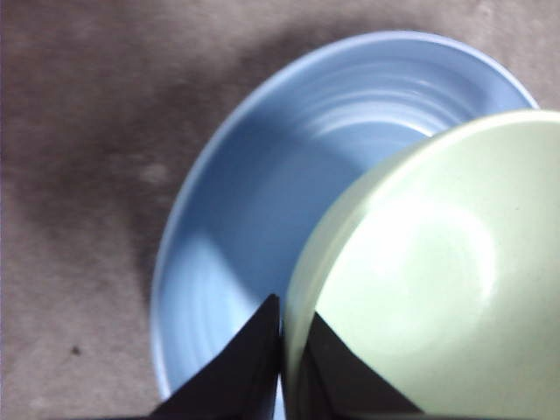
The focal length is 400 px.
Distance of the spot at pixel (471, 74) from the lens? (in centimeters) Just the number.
17.2
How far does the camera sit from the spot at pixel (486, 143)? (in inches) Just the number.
4.8
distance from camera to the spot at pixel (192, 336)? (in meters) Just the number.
0.145
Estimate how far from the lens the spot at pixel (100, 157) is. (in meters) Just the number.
0.143
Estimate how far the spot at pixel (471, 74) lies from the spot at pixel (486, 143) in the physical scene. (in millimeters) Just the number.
66
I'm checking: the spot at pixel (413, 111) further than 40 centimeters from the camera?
No.
